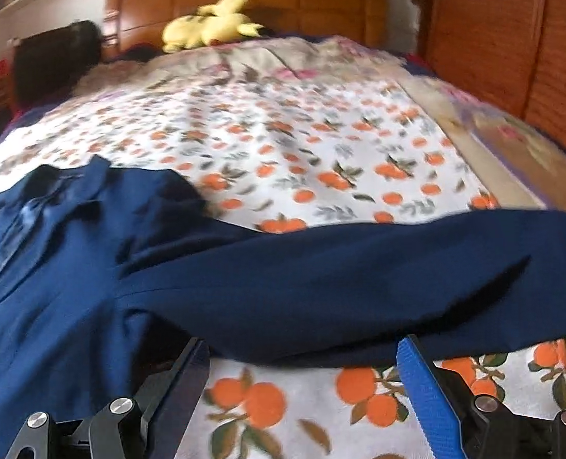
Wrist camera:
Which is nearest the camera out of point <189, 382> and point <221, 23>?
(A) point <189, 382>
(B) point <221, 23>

(A)

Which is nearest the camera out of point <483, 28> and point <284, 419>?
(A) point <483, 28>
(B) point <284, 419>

(B)

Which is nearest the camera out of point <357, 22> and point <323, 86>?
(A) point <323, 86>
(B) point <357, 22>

(A)

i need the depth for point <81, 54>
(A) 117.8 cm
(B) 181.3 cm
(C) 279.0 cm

(A)

